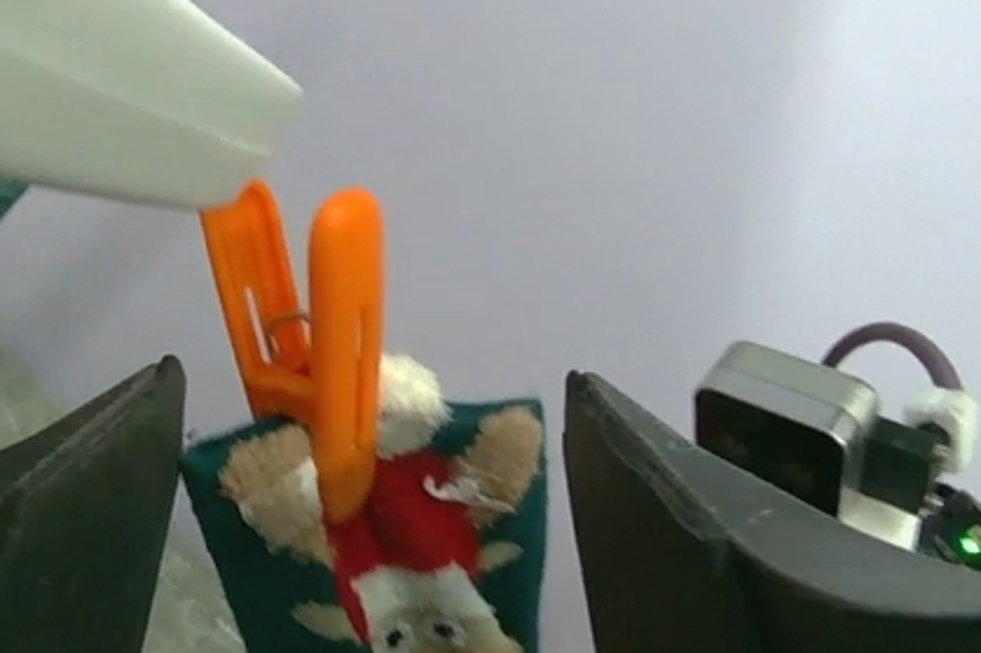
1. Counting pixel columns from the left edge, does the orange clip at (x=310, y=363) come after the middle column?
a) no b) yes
a
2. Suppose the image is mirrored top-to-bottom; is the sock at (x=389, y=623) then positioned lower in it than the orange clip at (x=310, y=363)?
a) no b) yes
a
